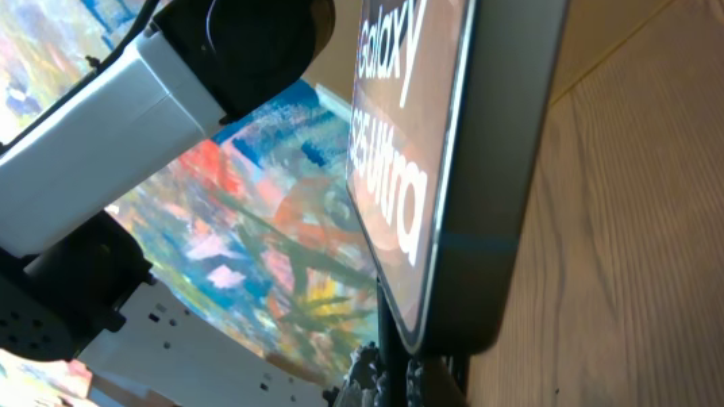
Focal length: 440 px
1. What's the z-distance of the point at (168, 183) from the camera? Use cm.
114.1 cm
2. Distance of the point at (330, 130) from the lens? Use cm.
88.6 cm
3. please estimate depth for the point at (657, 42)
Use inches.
21.2 in
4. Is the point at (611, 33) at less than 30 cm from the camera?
no
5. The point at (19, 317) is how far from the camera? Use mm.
289 mm
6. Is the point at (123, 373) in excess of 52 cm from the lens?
no
